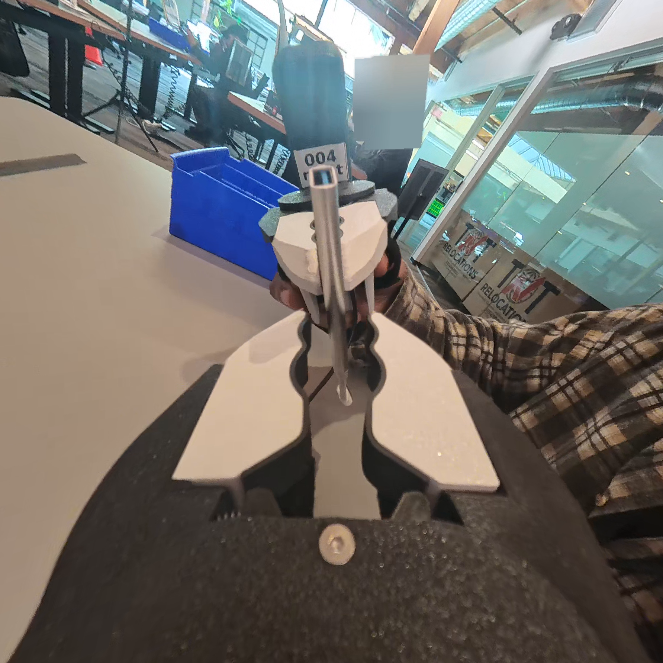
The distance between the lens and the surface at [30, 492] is 16 cm.
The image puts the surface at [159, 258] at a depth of 38 cm.
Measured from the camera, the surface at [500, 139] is 350 cm away.
